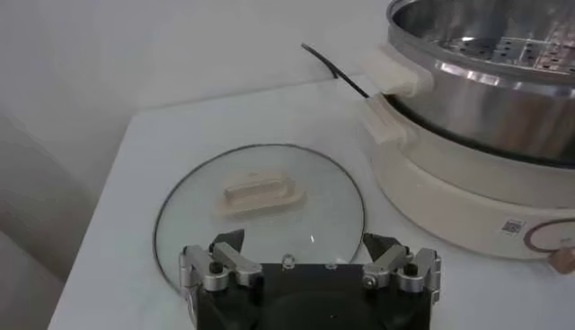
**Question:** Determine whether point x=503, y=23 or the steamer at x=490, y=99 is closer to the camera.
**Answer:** The steamer at x=490, y=99 is closest.

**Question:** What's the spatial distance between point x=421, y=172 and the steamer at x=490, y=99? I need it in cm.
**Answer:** It comes to 11.2 centimetres.

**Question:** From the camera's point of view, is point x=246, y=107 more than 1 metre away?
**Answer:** No

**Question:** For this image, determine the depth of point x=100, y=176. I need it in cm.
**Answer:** The depth is 67.9 centimetres.

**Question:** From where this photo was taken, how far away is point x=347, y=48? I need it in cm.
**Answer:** I'd say 63.6 centimetres.

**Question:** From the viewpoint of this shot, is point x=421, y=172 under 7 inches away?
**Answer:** No

